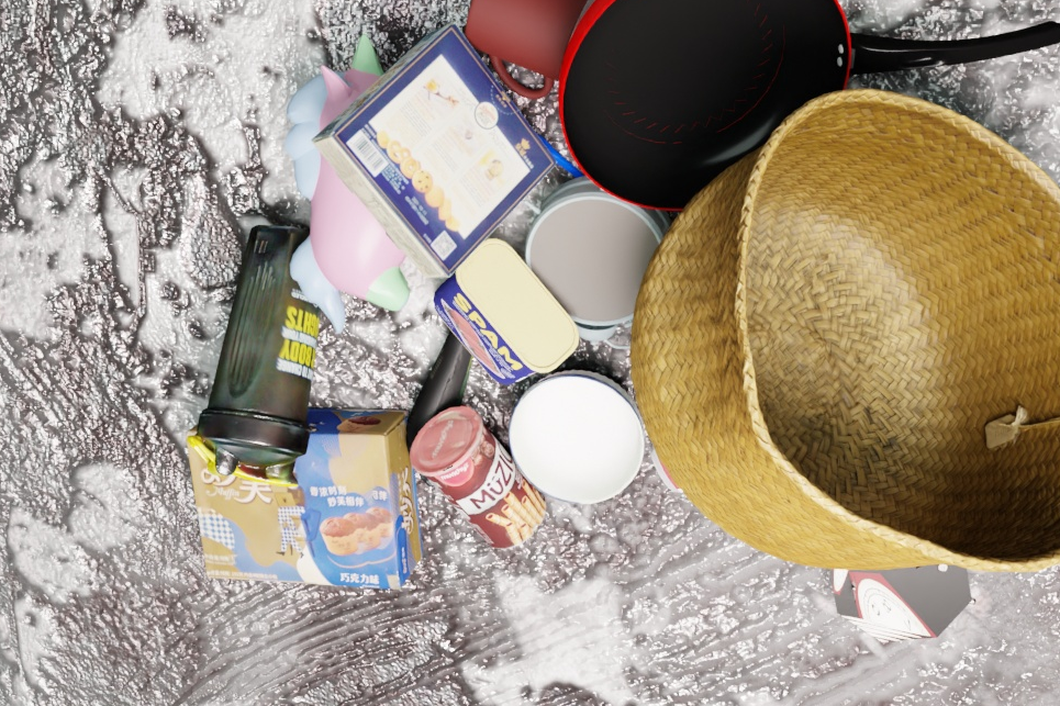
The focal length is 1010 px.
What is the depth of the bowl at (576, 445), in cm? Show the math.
Edges: (508, 435), (644, 435)
Physical size across the line of sight ~ 11.9 cm
Size in the image = 644 - 508 = 136 px
Depth = focal length * physical size / size in the image = 1010 * 11.9 / 136 = 88.4 cm
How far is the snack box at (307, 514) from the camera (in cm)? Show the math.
Edges: (194, 495), (418, 495)
Physical size across the line of sight ~ 21.4 cm
Size in the image = 418 - 194 = 224 px
Depth = focal length * physical size / size in the image = 1010 * 21.4 / 224 = 96.5 cm
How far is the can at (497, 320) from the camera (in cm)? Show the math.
Edges: (461, 264), (551, 372)
Physical size across the line of sight ~ 11.9 cm
Size in the image = sqrt((551 - 461)**2 + (372 - 264)**2) = 141 px
Depth = focal length * physical size / size in the image = 1010 * 11.9 / 141 = 85.2 cm
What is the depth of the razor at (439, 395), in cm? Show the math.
Edges: (458, 339), (410, 446)
Physical size across the line of sight ~ 10.8 cm
Size in the image = sqrt((458 - 410)**2 + (446 - 339)**2) = 117 px
Depth = focal length * physical size / size in the image = 1010 * 10.8 / 117 = 93.2 cm
